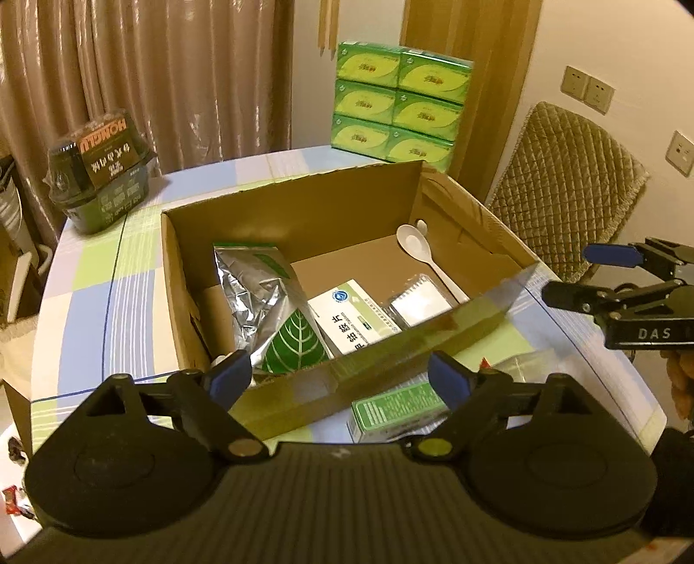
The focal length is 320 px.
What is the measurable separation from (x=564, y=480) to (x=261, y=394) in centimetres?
17.9

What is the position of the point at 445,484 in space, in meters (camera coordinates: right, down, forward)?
(0.019, 0.039, 0.047)

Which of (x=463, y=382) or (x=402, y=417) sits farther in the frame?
(x=402, y=417)

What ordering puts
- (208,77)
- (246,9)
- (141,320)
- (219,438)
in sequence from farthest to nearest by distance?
(208,77)
(246,9)
(141,320)
(219,438)

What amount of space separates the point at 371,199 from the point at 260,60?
3.626 feet

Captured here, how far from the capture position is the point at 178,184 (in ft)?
1.74

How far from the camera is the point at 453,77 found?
480mm

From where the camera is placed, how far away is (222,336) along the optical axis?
12.84 inches

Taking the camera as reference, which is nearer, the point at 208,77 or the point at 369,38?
the point at 369,38

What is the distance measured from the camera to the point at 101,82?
787 mm

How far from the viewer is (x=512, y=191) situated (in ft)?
2.95

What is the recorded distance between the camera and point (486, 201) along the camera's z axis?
1.03m

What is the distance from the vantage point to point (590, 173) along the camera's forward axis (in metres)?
0.64

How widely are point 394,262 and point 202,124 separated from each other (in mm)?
1198

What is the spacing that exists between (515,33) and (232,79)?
107.6 cm

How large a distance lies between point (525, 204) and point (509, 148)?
8.10 inches

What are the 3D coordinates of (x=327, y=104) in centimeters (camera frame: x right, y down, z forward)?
(-5.7, -54.8, 96.1)

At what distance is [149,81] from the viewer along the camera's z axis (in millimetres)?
928

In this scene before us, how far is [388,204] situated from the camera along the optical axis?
1.379 ft

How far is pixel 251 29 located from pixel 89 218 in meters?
1.06

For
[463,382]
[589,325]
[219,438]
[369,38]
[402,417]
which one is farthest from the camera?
[369,38]

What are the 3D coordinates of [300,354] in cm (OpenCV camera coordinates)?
(-3.5, 6.8, 25.0)

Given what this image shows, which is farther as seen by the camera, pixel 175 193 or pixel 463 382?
pixel 175 193
